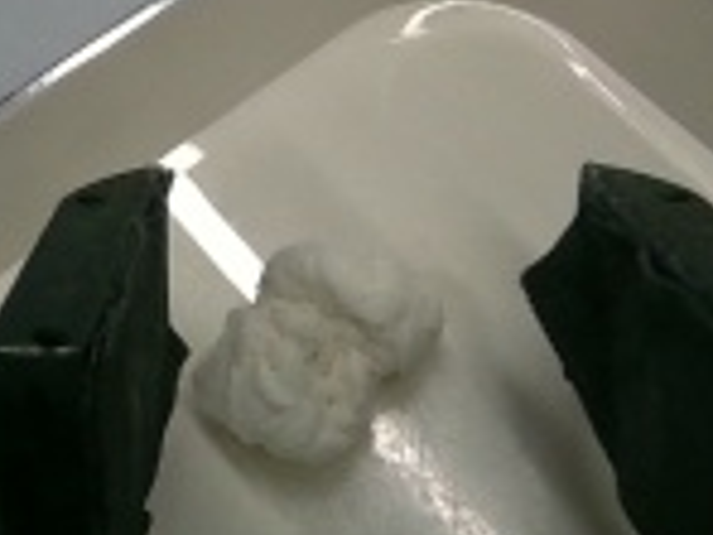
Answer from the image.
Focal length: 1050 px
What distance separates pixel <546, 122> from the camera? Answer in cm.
Estimated at 12.9 cm.
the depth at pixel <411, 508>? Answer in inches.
The depth is 4.4 in.
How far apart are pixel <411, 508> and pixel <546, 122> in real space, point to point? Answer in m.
Looks like 0.049 m.
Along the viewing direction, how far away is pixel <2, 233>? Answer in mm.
It's roughly 121 mm from the lens.
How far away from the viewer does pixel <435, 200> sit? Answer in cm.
I'd estimate 12.6 cm.
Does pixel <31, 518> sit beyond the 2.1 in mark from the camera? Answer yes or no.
yes
